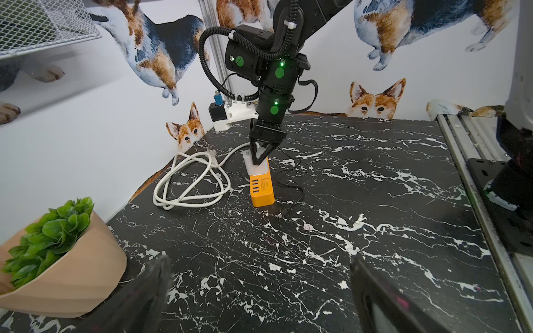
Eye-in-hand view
The sideways correction needed to align the end effector with the potted plant at pixel <71, 268> is twenty-six centimetres to the left.
Straight-line range from the fingertips to the white charger adapter at pixel <254, 166>: thirty-three centimetres.
The camera sees the potted plant at pixel <71, 268> at a depth of twenty-five centimetres.
